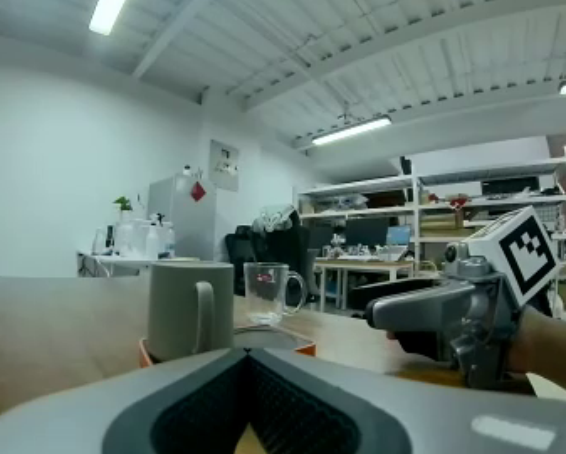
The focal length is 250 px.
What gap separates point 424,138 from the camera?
12.787 ft

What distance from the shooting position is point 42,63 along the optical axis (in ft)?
5.12

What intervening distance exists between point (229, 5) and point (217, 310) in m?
2.44

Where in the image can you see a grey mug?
(188, 310)

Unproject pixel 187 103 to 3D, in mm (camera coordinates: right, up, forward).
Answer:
(-1204, 1627, 2948)

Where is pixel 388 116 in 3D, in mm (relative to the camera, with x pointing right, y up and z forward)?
(1430, 1444, 3179)

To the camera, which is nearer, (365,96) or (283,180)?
(365,96)

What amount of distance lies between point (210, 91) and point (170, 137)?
3.034ft

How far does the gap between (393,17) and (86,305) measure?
3.05 meters

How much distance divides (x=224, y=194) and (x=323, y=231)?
1.46m

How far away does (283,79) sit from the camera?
305.8 cm

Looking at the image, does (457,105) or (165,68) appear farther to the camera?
(457,105)

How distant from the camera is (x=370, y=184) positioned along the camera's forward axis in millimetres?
3984

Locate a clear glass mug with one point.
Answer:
(271,291)

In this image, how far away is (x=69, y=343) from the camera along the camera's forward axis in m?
0.23

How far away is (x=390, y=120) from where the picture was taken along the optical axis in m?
3.18

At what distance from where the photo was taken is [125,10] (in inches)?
64.73

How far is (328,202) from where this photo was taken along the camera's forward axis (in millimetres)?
4682
